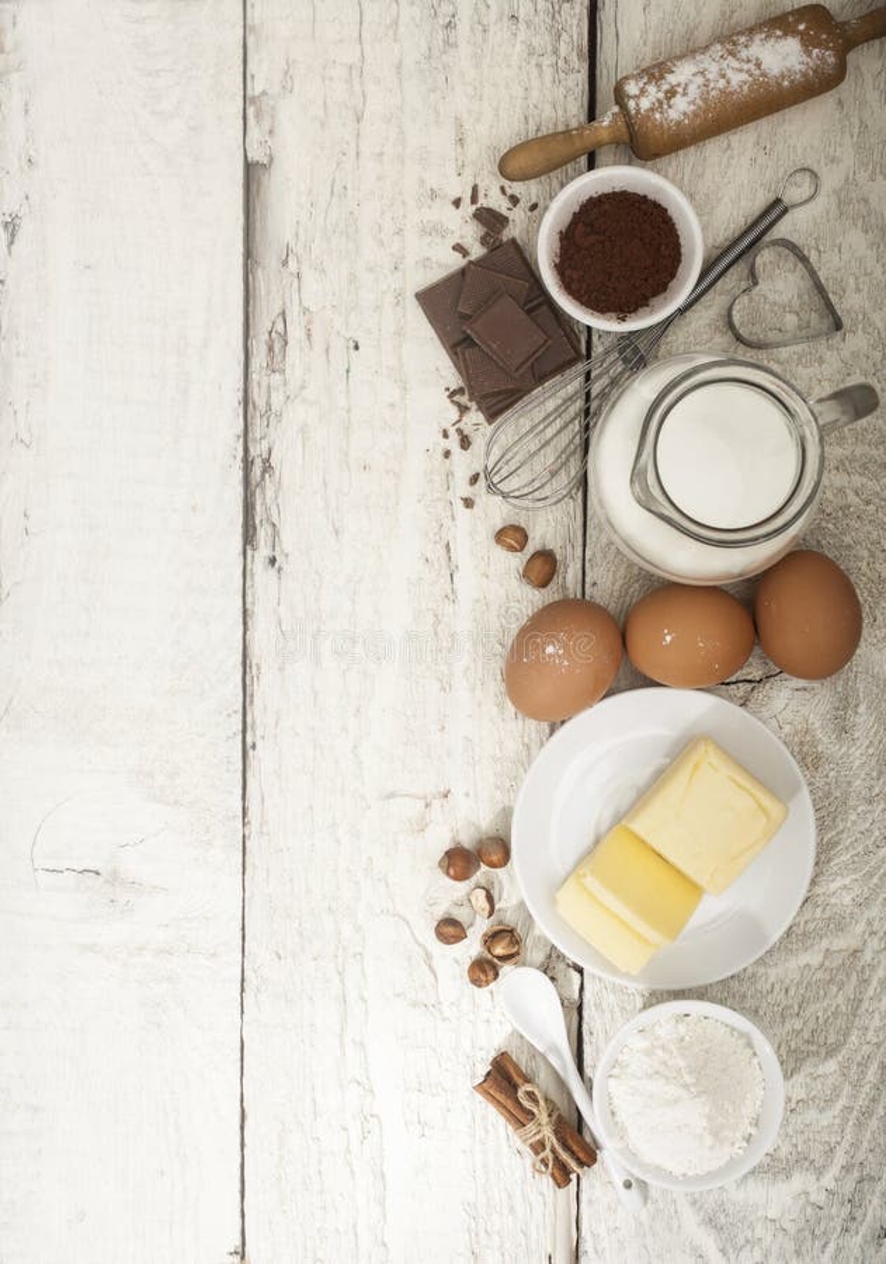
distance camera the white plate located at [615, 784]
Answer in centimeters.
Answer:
Depth: 72.5 cm.
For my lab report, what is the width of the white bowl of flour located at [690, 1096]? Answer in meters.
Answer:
I'd put it at 0.089 m.
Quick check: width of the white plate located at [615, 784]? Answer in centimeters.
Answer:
My estimate is 14.2 cm.
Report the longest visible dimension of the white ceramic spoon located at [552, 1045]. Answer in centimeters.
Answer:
Around 13.1 cm, longest side.
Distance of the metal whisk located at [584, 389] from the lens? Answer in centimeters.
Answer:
Somewhere near 72.2 cm.
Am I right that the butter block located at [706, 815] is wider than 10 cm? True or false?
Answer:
False.
